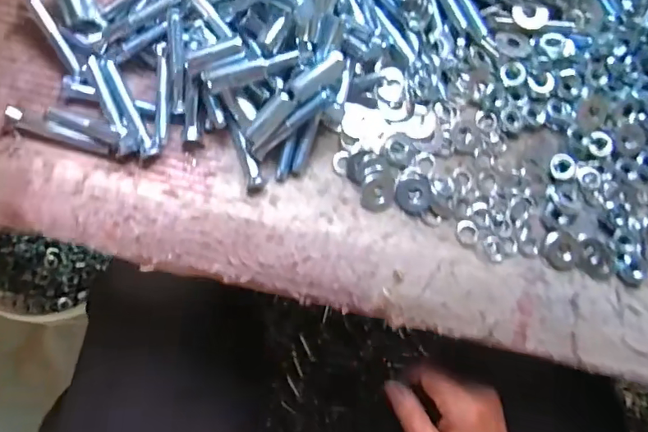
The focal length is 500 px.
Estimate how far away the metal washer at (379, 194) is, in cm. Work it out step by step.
Opposite edges: (378, 172), (378, 212)
Real size ≈ 2.4 cm
Apparent size = 212 − 172 = 40 px
Distance = focal length × real size / apparent size = 500 × 2.4 / 40 = 30.0 cm
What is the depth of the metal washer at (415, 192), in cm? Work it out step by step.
Opposite edges: (414, 173), (414, 216)
Real size ≈ 2.7 cm
Apparent size = 216 − 173 = 43 px
Distance = focal length × real size / apparent size = 500 × 2.7 / 43 = 31.4 cm
